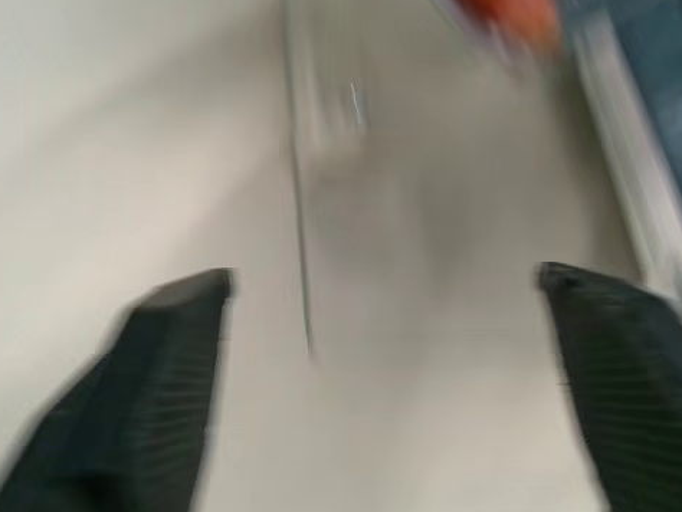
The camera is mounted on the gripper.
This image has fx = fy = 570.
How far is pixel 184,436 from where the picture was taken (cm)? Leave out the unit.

7.3

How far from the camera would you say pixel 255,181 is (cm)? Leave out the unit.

18.2

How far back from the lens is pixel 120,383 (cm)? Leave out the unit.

6.6

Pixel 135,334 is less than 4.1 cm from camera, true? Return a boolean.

False

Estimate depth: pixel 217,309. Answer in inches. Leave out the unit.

3.6

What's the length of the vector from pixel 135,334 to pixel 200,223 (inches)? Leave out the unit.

3.8

